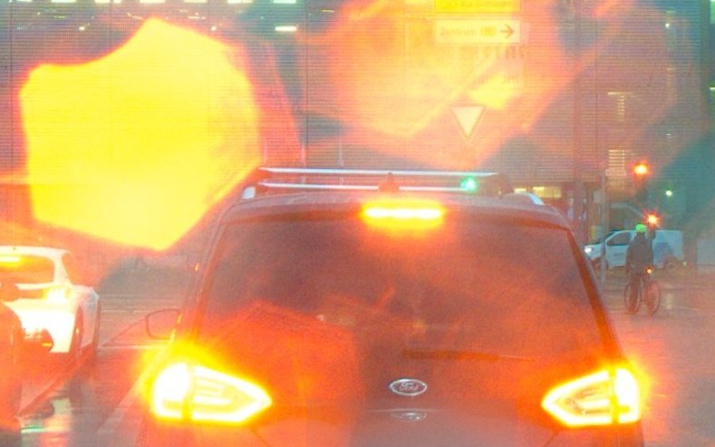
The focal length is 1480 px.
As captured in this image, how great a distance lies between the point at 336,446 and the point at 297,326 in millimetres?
406

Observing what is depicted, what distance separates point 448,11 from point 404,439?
67.3ft

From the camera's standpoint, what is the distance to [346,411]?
4668mm

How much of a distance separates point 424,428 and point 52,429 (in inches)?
537

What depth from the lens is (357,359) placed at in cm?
472

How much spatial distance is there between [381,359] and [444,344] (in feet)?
0.69

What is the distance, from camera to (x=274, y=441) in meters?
4.78

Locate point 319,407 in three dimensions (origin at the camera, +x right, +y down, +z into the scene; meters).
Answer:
(-0.12, 0.55, 4.70)

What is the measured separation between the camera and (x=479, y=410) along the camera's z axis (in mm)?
4685

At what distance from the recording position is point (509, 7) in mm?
27199

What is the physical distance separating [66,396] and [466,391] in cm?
1372

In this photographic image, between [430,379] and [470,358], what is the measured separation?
0.14 meters

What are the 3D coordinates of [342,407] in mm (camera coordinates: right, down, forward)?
(-49, 554, 4689)

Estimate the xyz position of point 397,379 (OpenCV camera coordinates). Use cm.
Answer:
(13, 47, 470)

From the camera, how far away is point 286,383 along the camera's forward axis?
4699mm

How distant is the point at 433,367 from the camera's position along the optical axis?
15.5 feet

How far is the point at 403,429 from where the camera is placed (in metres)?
4.69

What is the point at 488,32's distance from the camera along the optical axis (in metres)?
27.2
